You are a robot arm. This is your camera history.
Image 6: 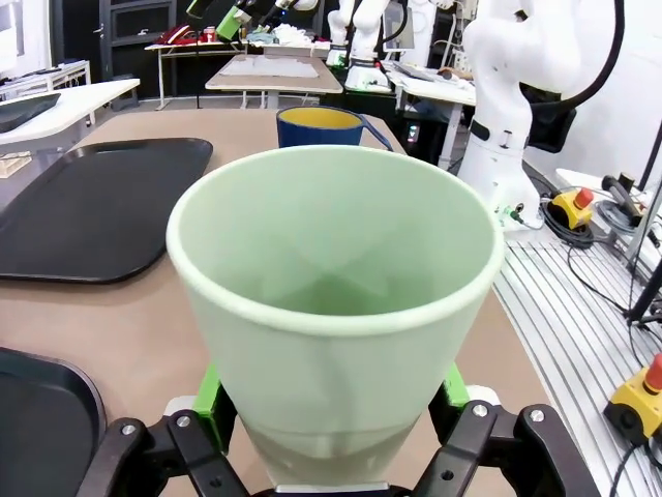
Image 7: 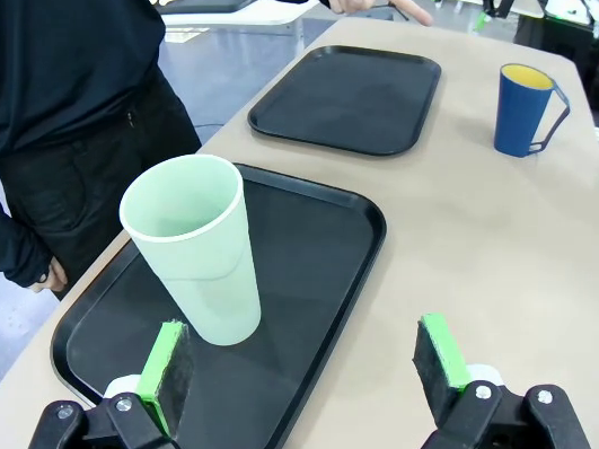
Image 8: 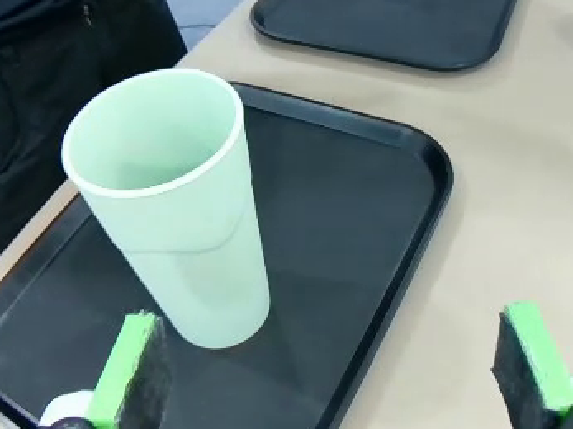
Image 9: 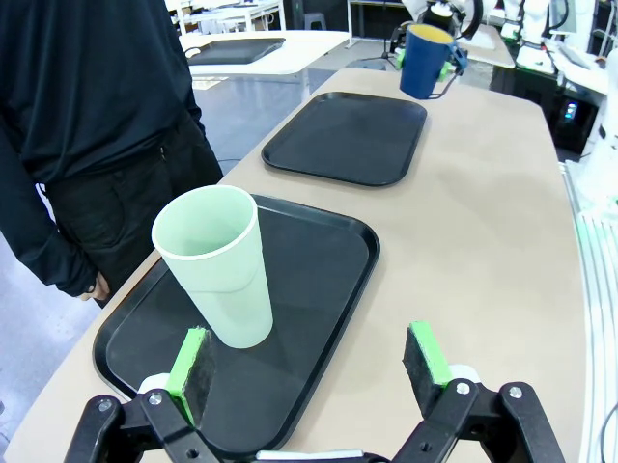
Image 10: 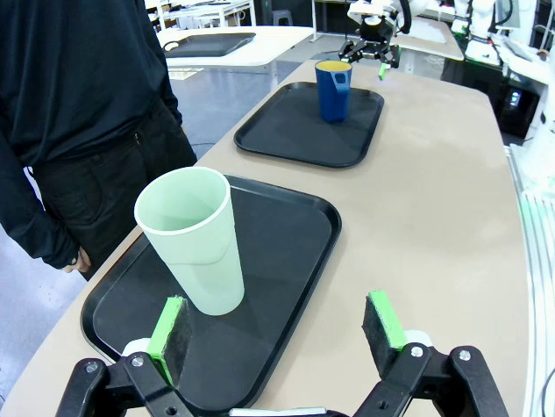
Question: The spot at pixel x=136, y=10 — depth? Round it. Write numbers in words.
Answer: Forty-seven centimetres.

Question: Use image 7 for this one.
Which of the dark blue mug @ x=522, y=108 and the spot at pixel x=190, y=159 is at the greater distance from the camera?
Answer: The dark blue mug @ x=522, y=108.

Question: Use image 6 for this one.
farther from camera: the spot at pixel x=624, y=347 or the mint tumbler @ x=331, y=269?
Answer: The spot at pixel x=624, y=347.

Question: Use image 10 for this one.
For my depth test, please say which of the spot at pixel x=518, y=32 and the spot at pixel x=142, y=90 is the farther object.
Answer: The spot at pixel x=518, y=32.

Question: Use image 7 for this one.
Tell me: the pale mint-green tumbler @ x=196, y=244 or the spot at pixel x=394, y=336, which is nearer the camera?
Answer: The pale mint-green tumbler @ x=196, y=244.

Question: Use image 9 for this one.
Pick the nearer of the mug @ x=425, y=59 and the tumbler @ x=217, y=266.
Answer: The tumbler.

